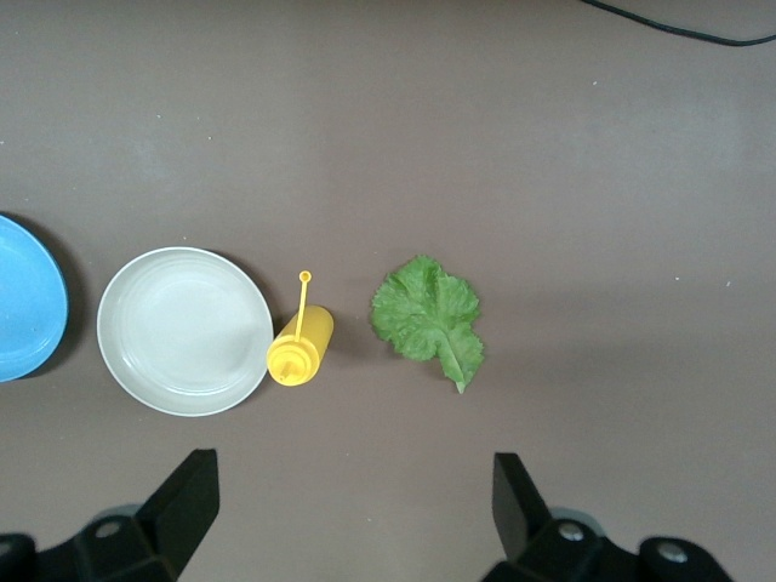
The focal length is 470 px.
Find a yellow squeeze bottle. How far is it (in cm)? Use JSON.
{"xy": [295, 354], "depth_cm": 40.6}
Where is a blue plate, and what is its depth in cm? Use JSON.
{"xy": [33, 294], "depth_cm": 52.5}
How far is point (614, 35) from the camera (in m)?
0.51
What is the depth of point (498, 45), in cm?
50.8
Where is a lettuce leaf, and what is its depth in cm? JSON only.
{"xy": [424, 308], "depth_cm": 54.6}
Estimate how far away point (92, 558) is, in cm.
9.6
